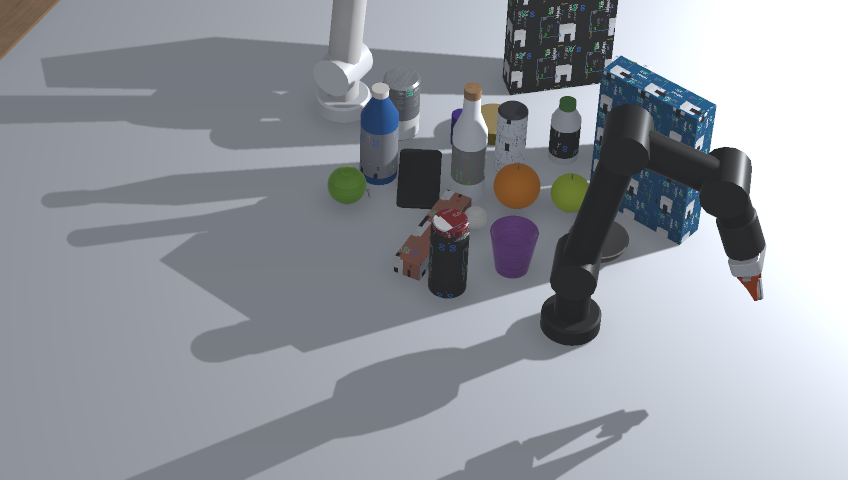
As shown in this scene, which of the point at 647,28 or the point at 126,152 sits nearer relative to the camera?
the point at 126,152

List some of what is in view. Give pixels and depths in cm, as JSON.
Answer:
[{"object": "bottle", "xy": [379, 137], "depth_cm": 395.6}, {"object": "jar", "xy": [448, 253], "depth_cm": 374.6}]

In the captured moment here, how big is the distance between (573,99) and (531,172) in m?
0.164

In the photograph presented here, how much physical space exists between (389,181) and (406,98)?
0.151m

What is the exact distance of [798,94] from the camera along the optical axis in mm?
4257

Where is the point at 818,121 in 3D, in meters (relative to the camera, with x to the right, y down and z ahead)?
(0.720, -0.216, 4.200)

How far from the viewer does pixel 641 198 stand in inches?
155.18

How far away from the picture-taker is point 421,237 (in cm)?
387.7

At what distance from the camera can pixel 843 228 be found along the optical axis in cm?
398.5

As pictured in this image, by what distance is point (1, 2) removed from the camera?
14.351ft

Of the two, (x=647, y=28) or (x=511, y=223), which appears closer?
(x=511, y=223)

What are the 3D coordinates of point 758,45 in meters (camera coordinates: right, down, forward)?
(0.634, -0.369, 4.364)

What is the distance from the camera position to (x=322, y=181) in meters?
4.032

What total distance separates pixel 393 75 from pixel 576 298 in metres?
0.617

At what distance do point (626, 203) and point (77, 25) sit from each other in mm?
1122

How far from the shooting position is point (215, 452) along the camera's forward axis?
11.653 feet

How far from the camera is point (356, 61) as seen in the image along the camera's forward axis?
4.091 m
